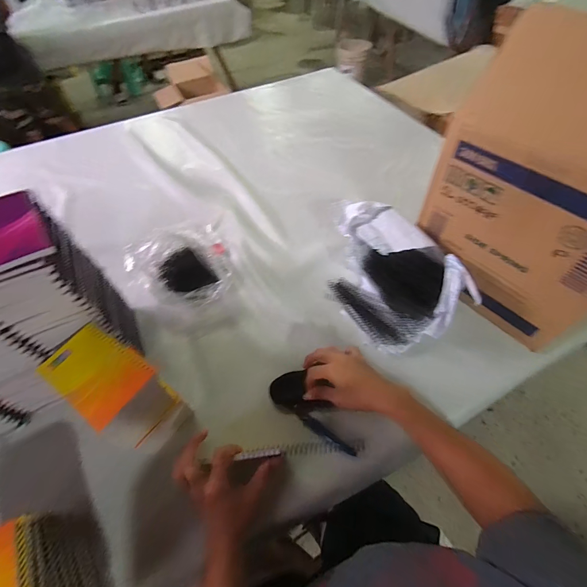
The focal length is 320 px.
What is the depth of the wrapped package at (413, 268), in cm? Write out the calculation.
Edge pixels: (343, 205), (451, 321)
Physical size ~ 28.3 cm
Size in pixels = sqrt((451 - 343)**2 + (321 - 205)**2) = 158 px
Distance from the camera = focal length * physical size / size in pixels = 320 * 28.3 / 158 = 57.3 cm
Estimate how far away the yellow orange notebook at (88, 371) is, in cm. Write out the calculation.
Edge pixels: (64, 342), (127, 404)
Physical size ~ 10.4 cm
Size in pixels = sqrt((127 - 64)**2 + (404 - 342)**2) = 88 px
Distance from the camera = focal length * physical size / size in pixels = 320 * 10.4 / 88 = 37.8 cm
